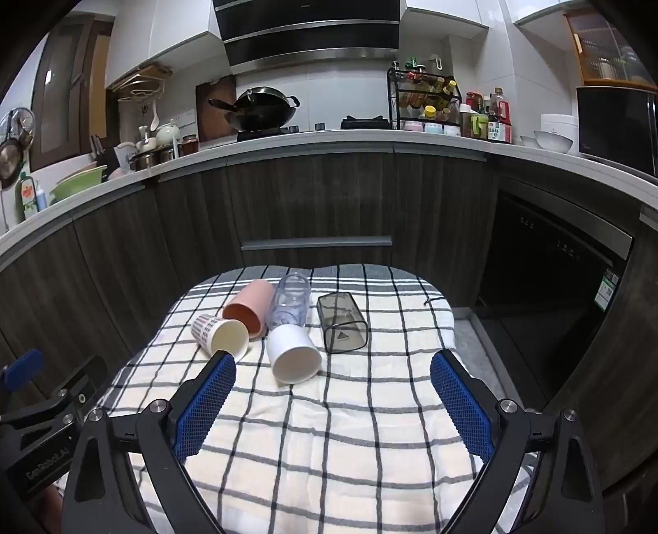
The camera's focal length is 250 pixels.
How far is point (300, 250) from me, looking through this camera? Round it. As far as I can tell, point (300, 250) is 95 cm from the camera.
How far is the checked cloth near (329, 431) from me, looking through this camera? Round it. As far as I can tell, the checked cloth near (329, 431) is 26 cm from the camera.
How far is point (406, 370) from me, looking through this camera? Round it. As far as I can tell, point (406, 370) is 34 cm from the camera.
How far is point (537, 362) from me, looking through this camera? Round it. As far as I can tell, point (537, 362) is 54 cm from the camera.
How far is point (362, 89) from me, looking through this camera? Round it. As far as I can tell, point (362, 89) is 106 cm from the camera.
How far is point (520, 358) from me, looking through this camera? Round it. As far as I can tell, point (520, 358) is 64 cm from the camera.
For my depth test, please say which of point (416, 333) and point (215, 135) is the farther object. Of point (416, 333) and point (215, 135), the one with the larger depth is point (215, 135).
